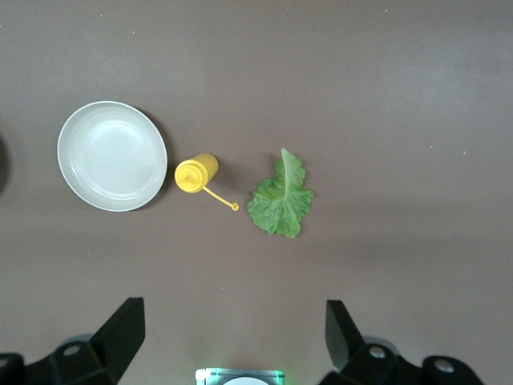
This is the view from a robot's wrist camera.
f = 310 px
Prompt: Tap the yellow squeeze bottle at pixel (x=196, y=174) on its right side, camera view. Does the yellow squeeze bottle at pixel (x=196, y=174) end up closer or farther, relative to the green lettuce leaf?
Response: farther

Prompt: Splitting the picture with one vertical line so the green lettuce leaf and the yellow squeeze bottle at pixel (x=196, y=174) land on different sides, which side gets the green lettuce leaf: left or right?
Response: right

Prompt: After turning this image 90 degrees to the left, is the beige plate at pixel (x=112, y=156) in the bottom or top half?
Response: bottom

